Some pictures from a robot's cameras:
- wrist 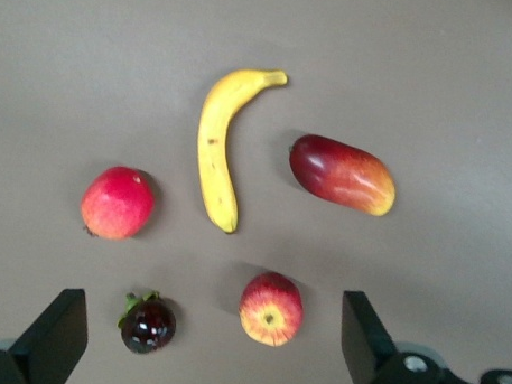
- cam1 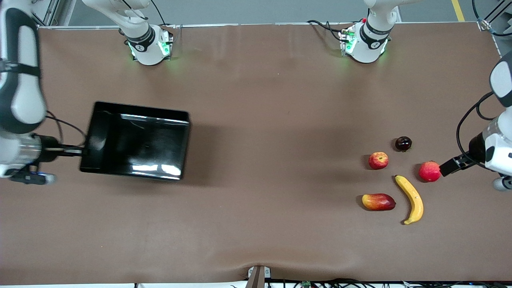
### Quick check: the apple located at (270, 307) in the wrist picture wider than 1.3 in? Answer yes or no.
Yes

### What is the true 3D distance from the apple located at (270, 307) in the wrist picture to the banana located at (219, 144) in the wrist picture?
Approximately 7.0 in.

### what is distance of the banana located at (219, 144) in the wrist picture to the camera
Maybe 18.7 in.

